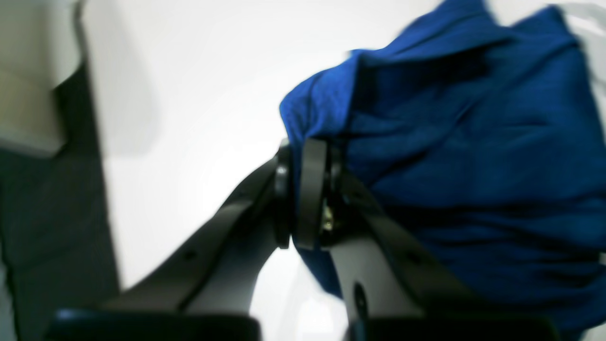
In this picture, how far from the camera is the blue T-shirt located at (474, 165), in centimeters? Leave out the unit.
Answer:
17.7
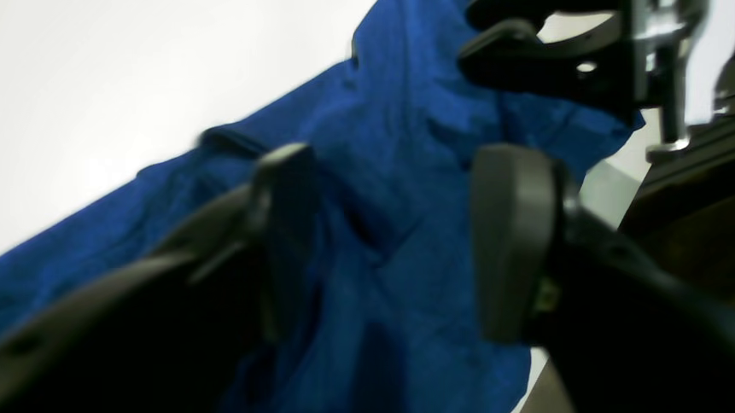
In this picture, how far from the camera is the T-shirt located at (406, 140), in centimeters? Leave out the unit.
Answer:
26.9
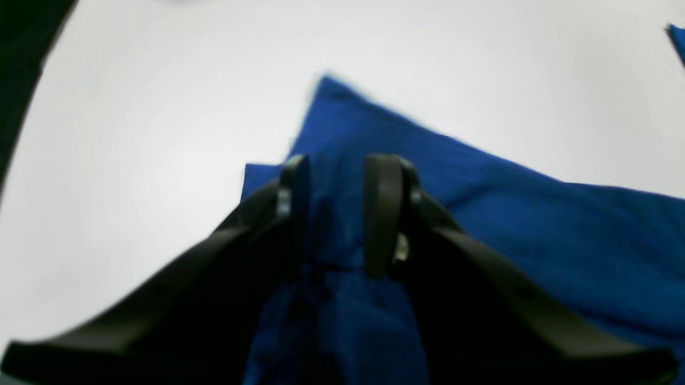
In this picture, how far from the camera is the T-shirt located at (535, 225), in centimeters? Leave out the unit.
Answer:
17.4
